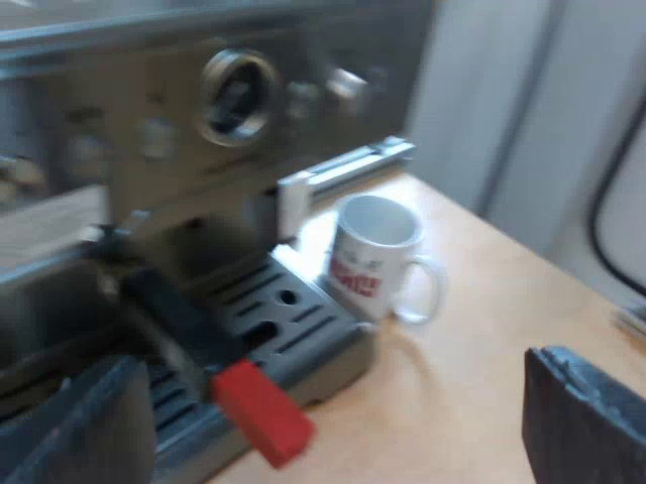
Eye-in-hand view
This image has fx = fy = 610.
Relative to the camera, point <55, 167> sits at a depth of 23 centimeters.
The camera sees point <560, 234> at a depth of 140 centimeters.
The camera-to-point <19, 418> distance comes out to 39 centimeters.
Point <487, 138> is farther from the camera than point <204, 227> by 99 centimeters.
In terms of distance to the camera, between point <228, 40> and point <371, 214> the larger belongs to point <371, 214>.
